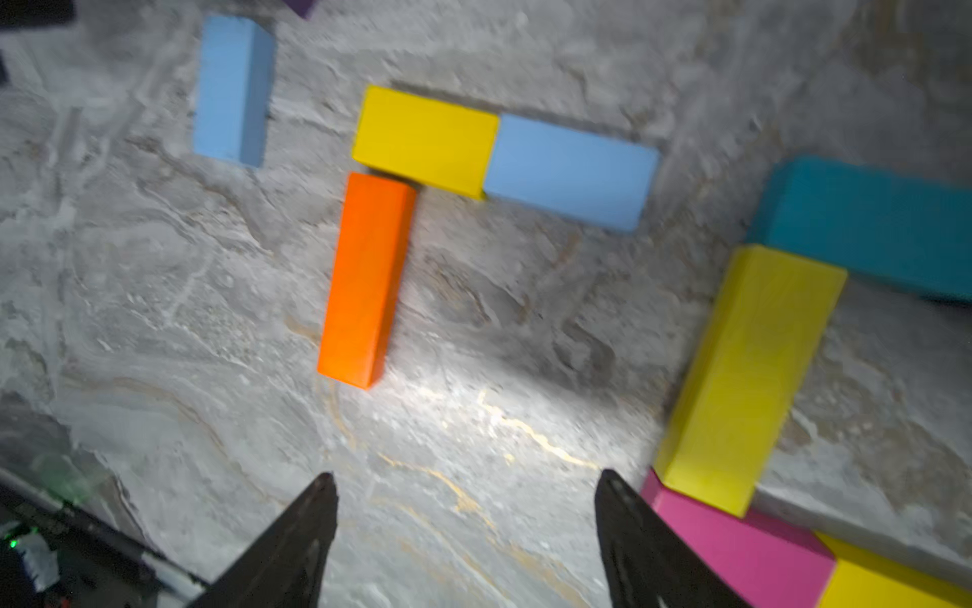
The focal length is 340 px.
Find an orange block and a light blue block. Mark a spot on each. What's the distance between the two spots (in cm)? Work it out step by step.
Orange block: at (379, 201), depth ~ 14.9 cm
Light blue block: at (575, 174), depth ~ 13.0 cm
Difference across the image ~ 8.0 cm
Depth difference = 14.9 - 13.0 = 1.9 cm
Total distance = sqrt(difference across the image**2 + depth difference**2) = sqrt(8.0**2 + 1.9**2) = 8.2 cm
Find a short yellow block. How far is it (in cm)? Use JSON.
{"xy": [868, 581], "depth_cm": 11.9}
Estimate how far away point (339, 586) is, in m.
0.186
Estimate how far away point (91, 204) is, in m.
0.199
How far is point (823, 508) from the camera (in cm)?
13.4
